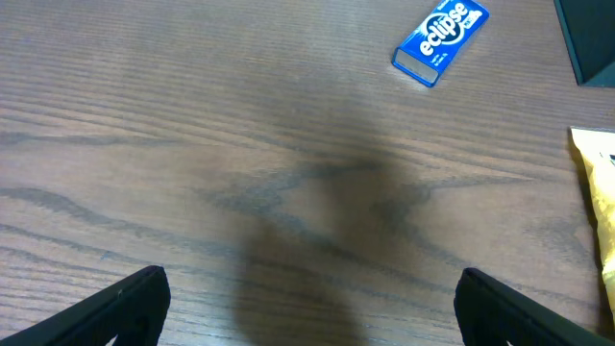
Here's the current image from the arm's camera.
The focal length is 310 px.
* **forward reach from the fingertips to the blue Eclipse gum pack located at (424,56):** 17.0 centimeters
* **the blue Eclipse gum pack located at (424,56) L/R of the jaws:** right
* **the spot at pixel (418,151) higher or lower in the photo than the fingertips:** higher
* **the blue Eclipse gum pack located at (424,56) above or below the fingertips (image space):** above
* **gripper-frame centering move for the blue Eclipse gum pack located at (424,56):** right by 8.3 centimeters, up by 5.0 centimeters
